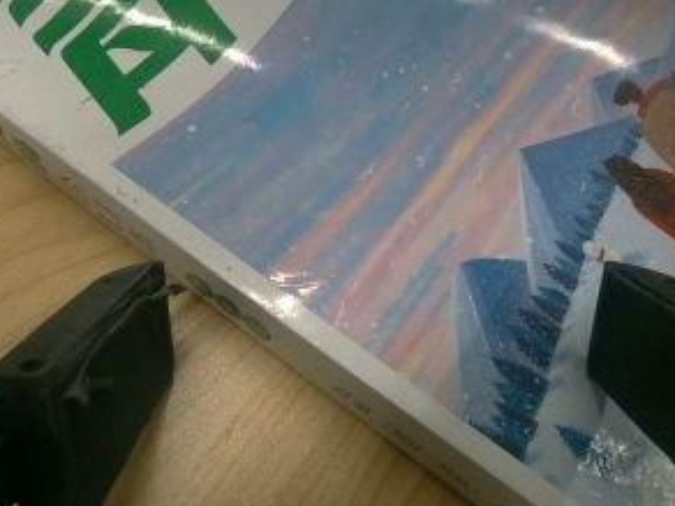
Q1. Which one's nearer, point (368, 58) or point (109, 396)? Use a full sentence.
A1. Depth-wise, of point (368, 58) and point (109, 396), the nearer is point (109, 396).

Q2. How far off is point (294, 407) from point (380, 19)? Use a full sentence.
A2. The Euclidean distance from point (380, 19) to point (294, 407) measures 10.7 cm.

Q3. Please determine whether point (146, 109) is closer to the camera than point (380, 19). (yes/no)
A3. Yes.

